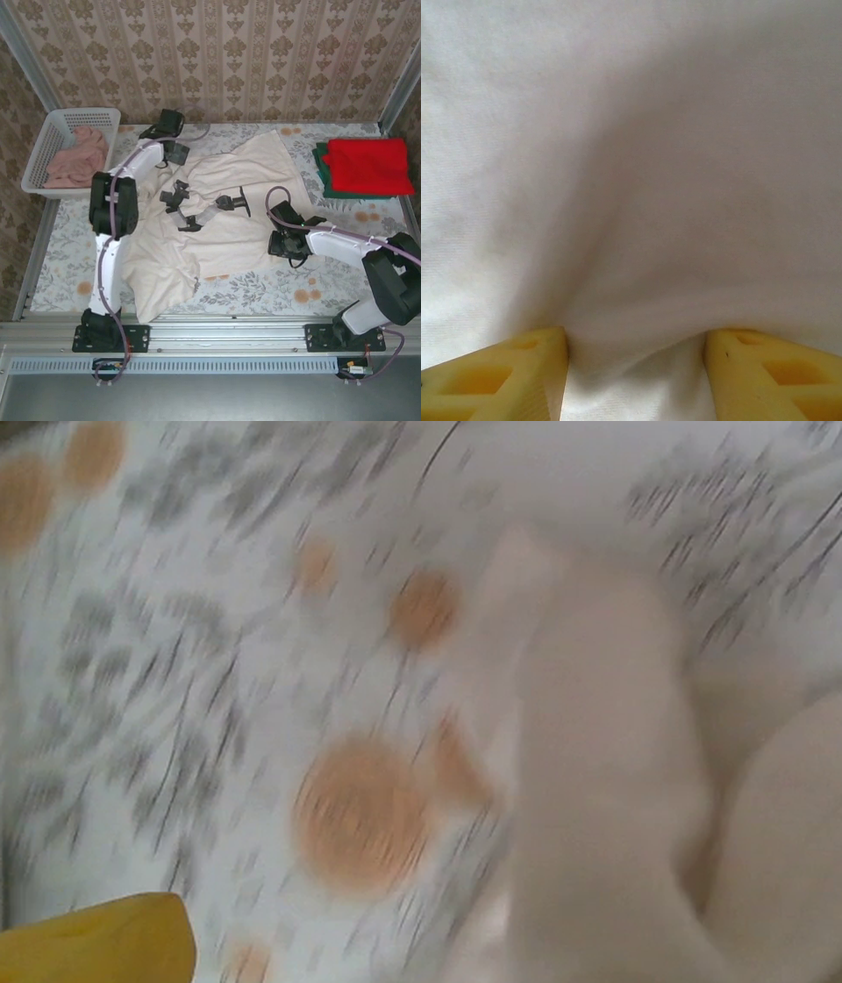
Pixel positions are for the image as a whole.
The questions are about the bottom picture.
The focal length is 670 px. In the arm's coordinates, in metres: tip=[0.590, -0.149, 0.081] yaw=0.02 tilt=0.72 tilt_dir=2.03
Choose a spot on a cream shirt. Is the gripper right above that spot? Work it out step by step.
Cream shirt: pixel (642, 827)
Where the gripper would land: (585, 888)
Offset right in the image ≈ 0.011 m
Offset up in the image ≈ 0.011 m
Image right, in the arm's axes = (cos(yaw), sin(yaw)) = (cos(0.02), sin(0.02)) = (1.000, 0.020)
Image up, in the arm's axes = (-sin(yaw), cos(yaw)) = (-0.020, 1.000)
Move = offset right × image right + offset up × image up = 0.011 × (1.000, 0.020) + 0.011 × (-0.020, 1.000) = (0.011, 0.011) m
Goal = tip + move = (0.590, -0.149) + (0.011, 0.011) = (0.601, -0.138) m
Length of the move = √(0.011² + 0.011²) = 0.016 m
Lined up (within 0.02 m)? 0.016 < 0.02, so yes
